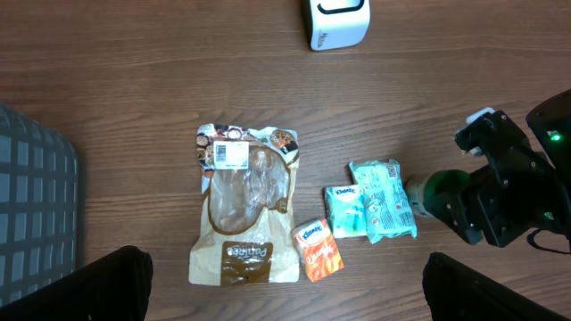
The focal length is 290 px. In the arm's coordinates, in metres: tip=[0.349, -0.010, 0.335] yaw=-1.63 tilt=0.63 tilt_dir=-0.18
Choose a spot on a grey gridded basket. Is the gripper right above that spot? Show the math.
Grey gridded basket: pixel (40, 210)
Spot straight below the gripper: (265, 222)
Error right in the picture ≈ -0.239 m
Error up in the picture ≈ 0.012 m
Picture right, in the arm's axes = (cos(yaw), sin(yaw)) = (cos(-1.63), sin(-1.63)) = (-0.059, -0.998)
Picture up, in the arm's axes = (-sin(yaw), cos(yaw)) = (0.998, -0.059)
Move = error right · picture right + error up · picture up = -0.239 · (-0.059, -0.998) + 0.012 · (0.998, -0.059) = (0.026, 0.238) m
Target = tip + move = (0.349, -0.010) + (0.026, 0.238) = (0.375, 0.228) m
Distance to move = √(0.026² + 0.238²) = 0.239 m
Lined up (within 0.02 m)? 0.239 ≥ 0.02, so no
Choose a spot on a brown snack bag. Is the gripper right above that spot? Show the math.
Brown snack bag: pixel (243, 252)
Spot straight below the gripper: (265, 222)
Error right in the picture ≈ -0.029 m
Error up in the picture ≈ -0.042 m
Picture right, in the arm's axes = (cos(yaw), sin(yaw)) = (cos(-1.63), sin(-1.63)) = (-0.059, -0.998)
Picture up, in the arm's axes = (-sin(yaw), cos(yaw)) = (0.998, -0.059)
Move = error right · picture right + error up · picture up = -0.029 · (-0.059, -0.998) + (-0.042) · (0.998, -0.059) = (-0.040, 0.031) m
Target = tip + move = (0.349, -0.010) + (-0.040, 0.031) = (0.309, 0.021) m
Distance to move = √((-0.040)² + 0.031²) = 0.051 m
Lined up (within 0.02 m)? 0.051 ≥ 0.02, so no
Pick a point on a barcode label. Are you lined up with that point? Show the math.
Barcode label: pixel (230, 151)
Spot straight below the gripper: (265, 222)
Error right in the picture ≈ -0.051 m
Error up in the picture ≈ 0.098 m
Picture right, in the arm's axes = (cos(yaw), sin(yaw)) = (cos(-1.63), sin(-1.63)) = (-0.059, -0.998)
Picture up, in the arm's axes = (-sin(yaw), cos(yaw)) = (0.998, -0.059)
Move = error right · picture right + error up · picture up = -0.051 · (-0.059, -0.998) + 0.098 · (0.998, -0.059) = (0.101, 0.045) m
Target = tip + move = (0.349, -0.010) + (0.101, 0.045) = (0.450, 0.035) m
Distance to move = √(0.101² + 0.045²) = 0.111 m
Lined up (within 0.02 m)? 0.111 ≥ 0.02, so no
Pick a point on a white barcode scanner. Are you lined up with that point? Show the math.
White barcode scanner: pixel (335, 18)
Spot straight below the gripper: (265, 222)
Error right in the picture ≈ 0.095 m
Error up in the picture ≈ 0.293 m
Picture right, in the arm's axes = (cos(yaw), sin(yaw)) = (cos(-1.63), sin(-1.63)) = (-0.059, -0.998)
Picture up, in the arm's axes = (-sin(yaw), cos(yaw)) = (0.998, -0.059)
Move = error right · picture right + error up · picture up = 0.095 · (-0.059, -0.998) + 0.293 · (0.998, -0.059) = (0.287, -0.112) m
Target = tip + move = (0.349, -0.010) + (0.287, -0.112) = (0.636, -0.122) m
Distance to move = √(0.287² + (-0.112)²) = 0.308 m
Lined up (within 0.02 m)? 0.308 ≥ 0.02, so no
